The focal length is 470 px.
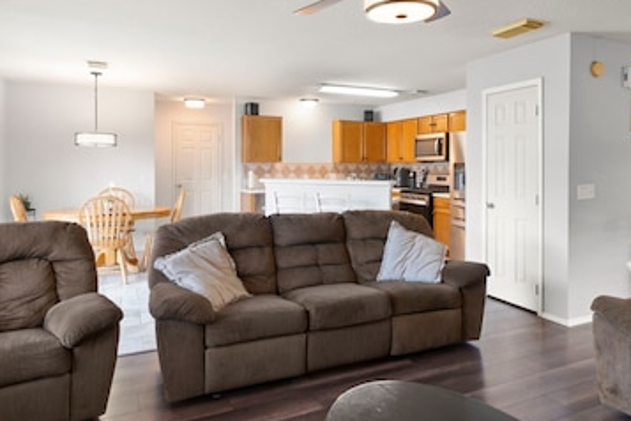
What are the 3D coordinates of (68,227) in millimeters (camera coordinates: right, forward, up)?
(-1476, 2944, -84)

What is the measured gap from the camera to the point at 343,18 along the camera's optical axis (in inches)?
137

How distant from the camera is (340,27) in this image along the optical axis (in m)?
3.71

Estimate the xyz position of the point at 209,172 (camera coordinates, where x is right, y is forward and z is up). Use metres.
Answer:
(-1.77, 8.08, 0.68)

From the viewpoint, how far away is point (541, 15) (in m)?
3.30

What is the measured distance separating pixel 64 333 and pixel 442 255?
2.50 metres

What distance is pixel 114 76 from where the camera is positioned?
19.2 feet

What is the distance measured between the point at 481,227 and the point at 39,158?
18.9 ft

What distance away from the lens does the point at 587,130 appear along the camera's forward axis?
391cm

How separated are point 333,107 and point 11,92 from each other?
15.5ft

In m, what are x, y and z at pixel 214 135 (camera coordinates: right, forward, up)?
(-1.70, 8.09, 1.31)

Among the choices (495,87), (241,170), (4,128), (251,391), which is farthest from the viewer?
(241,170)

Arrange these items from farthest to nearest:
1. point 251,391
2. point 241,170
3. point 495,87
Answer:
1. point 241,170
2. point 495,87
3. point 251,391

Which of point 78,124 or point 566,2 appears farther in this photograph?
point 78,124

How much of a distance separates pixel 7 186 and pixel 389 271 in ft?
17.6

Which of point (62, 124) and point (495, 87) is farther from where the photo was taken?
point (62, 124)

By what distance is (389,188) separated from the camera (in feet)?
19.0

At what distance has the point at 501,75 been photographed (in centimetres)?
450

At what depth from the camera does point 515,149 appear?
4.38 meters

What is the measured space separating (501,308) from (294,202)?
3137 mm

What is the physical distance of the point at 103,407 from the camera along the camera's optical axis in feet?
8.39

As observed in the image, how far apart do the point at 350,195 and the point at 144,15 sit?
3.39 m

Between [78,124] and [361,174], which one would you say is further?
[361,174]
